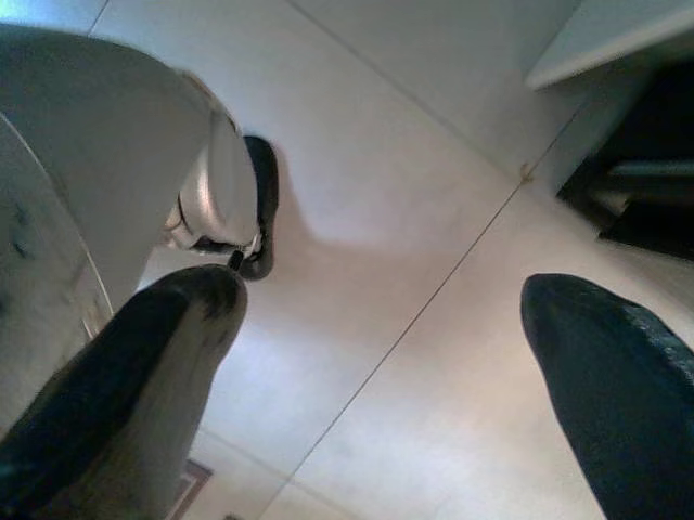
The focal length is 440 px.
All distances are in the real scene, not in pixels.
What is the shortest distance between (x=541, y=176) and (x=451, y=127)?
0.458 feet

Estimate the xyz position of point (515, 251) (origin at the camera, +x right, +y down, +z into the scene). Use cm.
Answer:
(23.1, -0.3, 59.9)

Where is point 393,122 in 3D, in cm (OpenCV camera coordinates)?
(5.9, -16.8, 56.1)

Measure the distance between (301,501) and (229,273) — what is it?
0.694m

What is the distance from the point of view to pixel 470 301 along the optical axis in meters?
0.613

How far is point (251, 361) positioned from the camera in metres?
0.624

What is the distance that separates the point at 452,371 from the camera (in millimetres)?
636

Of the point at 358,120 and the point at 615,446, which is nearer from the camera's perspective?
the point at 615,446

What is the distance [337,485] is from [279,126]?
21.15 inches

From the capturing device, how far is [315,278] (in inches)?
23.77

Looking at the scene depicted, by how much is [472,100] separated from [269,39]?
26.4cm

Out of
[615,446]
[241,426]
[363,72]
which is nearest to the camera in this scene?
[615,446]

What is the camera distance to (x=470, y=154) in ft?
1.885

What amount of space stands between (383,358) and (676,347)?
584mm

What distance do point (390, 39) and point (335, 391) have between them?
0.481 m

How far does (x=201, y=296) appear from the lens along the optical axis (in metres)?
0.079

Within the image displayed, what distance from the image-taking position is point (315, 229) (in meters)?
0.590

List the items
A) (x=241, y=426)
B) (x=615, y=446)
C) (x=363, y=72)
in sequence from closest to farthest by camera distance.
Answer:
(x=615, y=446), (x=363, y=72), (x=241, y=426)

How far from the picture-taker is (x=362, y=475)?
0.670m

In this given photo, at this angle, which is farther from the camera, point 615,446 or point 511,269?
point 511,269

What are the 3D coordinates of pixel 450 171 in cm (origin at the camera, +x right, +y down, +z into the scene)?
(13.6, -10.9, 57.8)

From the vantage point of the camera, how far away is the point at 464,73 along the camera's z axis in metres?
0.551
